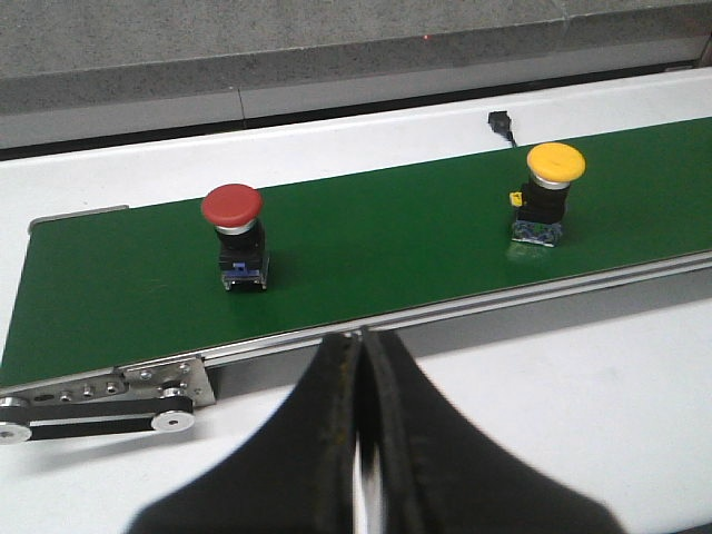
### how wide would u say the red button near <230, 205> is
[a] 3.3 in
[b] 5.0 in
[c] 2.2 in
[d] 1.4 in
[d]

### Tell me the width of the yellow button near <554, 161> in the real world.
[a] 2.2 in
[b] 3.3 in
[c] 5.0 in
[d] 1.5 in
[d]

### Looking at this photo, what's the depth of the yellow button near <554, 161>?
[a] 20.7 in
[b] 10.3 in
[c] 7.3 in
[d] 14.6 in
[d]

